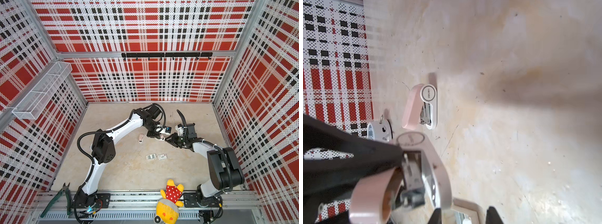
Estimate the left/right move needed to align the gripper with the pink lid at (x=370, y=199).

Best guess: 0.045 metres to the left.

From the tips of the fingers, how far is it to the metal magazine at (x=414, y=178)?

It measures 0.034 metres.

